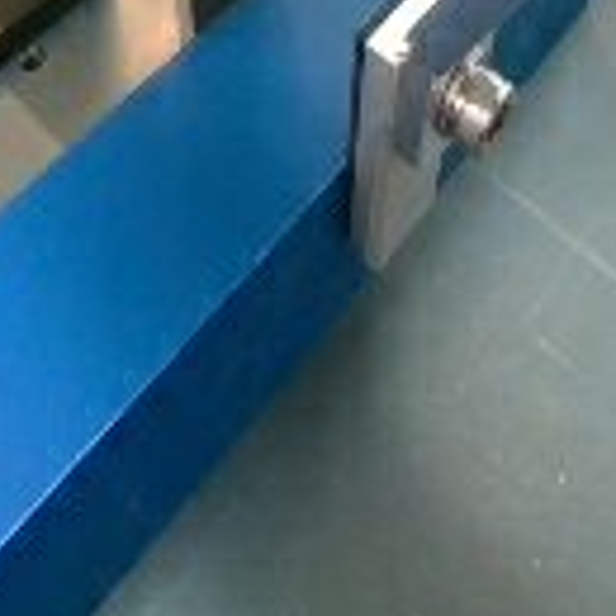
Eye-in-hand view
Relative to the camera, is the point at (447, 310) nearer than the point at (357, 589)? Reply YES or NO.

NO.

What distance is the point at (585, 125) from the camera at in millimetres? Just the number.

185

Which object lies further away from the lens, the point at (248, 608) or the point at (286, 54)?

point at (286, 54)

